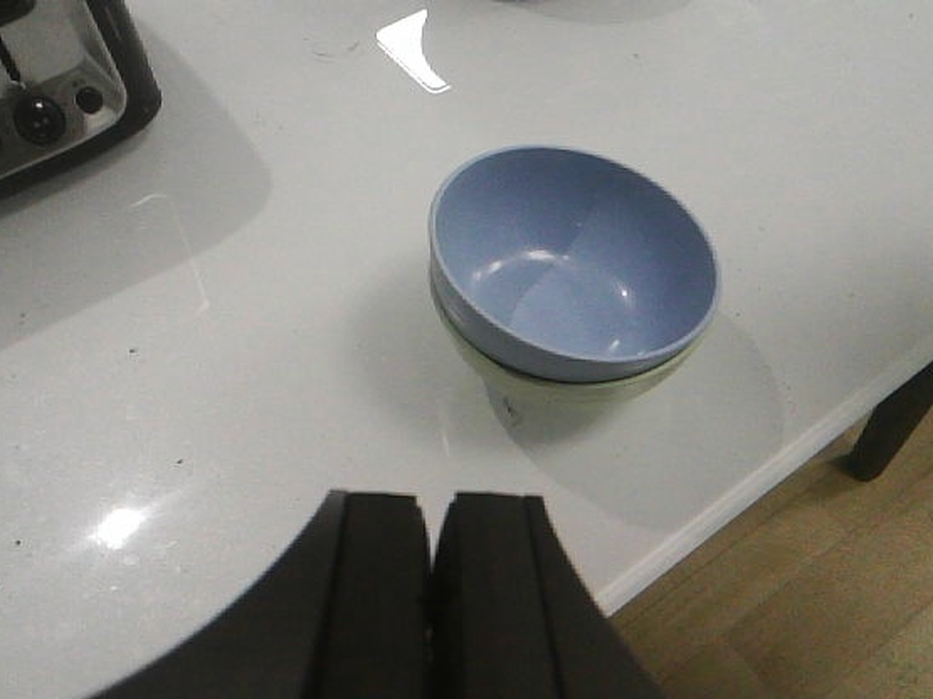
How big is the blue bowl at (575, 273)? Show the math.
Actual span: about 13.4 cm
Edge pixels: (431, 264), (715, 264)
Apparent span = 715 - 431 = 284 px
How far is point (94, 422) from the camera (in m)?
0.418
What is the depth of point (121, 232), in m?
0.494
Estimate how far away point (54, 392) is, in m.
0.430
